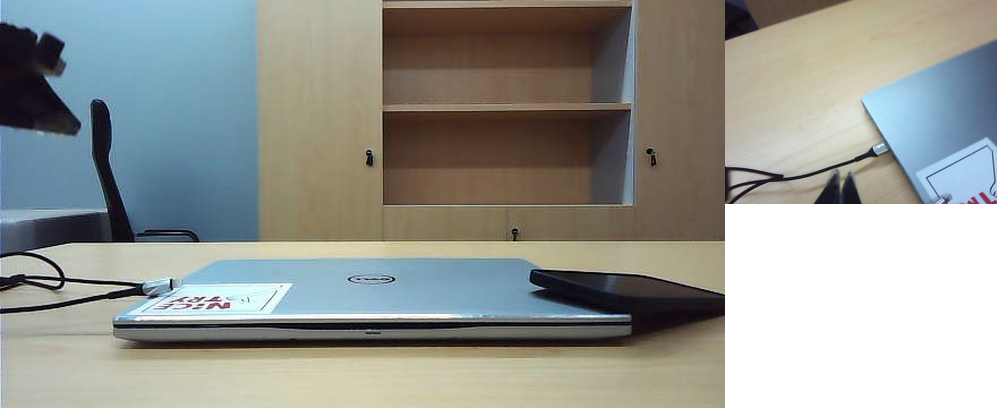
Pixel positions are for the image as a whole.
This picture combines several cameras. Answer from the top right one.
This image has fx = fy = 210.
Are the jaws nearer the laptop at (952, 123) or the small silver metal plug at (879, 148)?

The small silver metal plug.

